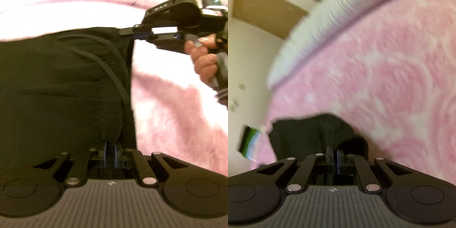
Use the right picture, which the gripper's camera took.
Operator: Looking at this photo, what's the depth of the pink blanket at x=397, y=87? Use a full sentence.
Robot: In this image, the depth of the pink blanket at x=397, y=87 is roughly 7.8 inches.
Operator: I'd like the distance from the camera to the white pillow at x=306, y=39. Use a full sentence.
Robot: Looking through the camera, the white pillow at x=306, y=39 is about 21.1 inches away.
Operator: Of the spot at pixel x=275, y=78 and the spot at pixel x=390, y=16, which has the smaller depth? Use a full sentence.
Robot: From the camera's viewpoint, the closer of the spot at pixel x=275, y=78 and the spot at pixel x=390, y=16 is the spot at pixel x=390, y=16.
Operator: What's the additional depth of the spot at pixel x=258, y=100 compared with the spot at pixel x=295, y=38? Use a full sentence.
Robot: From the camera, the spot at pixel x=258, y=100 is more distant than the spot at pixel x=295, y=38 by 47.2 inches.
Operator: Estimate the real-world distance between the spot at pixel x=391, y=112 and the white pillow at x=306, y=39. Use a full sentence.
Robot: The direct distance between the spot at pixel x=391, y=112 and the white pillow at x=306, y=39 works out to 21.3 inches.
Operator: i need the depth for the spot at pixel x=391, y=112
Use a full sentence.
Robot: Seen from the camera, the spot at pixel x=391, y=112 lies at a depth of 7.7 inches.
Operator: Where along the depth axis is the spot at pixel x=246, y=55, counting from the camera? Use a full sentence.
Robot: The spot at pixel x=246, y=55 has a depth from the camera of 66.2 inches.
